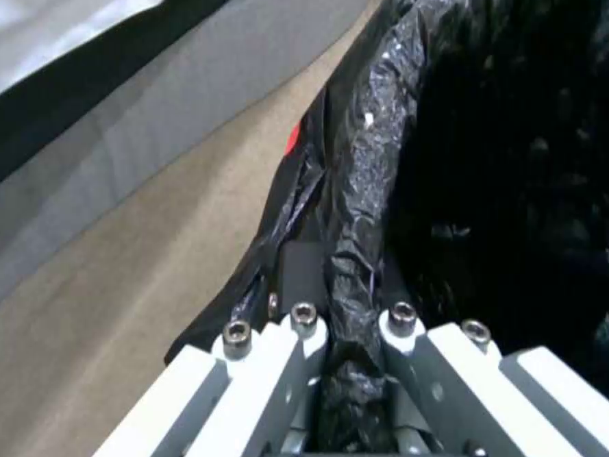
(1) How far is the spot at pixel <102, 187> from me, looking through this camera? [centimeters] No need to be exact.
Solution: About 48 cm from the camera.
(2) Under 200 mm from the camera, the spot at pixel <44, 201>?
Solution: No
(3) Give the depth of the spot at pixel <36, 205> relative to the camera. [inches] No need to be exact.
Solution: It's roughly 16 in from the lens.
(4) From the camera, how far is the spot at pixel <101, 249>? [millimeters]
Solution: Looks like 484 mm.
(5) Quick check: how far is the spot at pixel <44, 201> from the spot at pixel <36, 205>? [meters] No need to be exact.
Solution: Around 0.01 m.
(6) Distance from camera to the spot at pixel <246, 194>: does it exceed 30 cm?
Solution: Yes
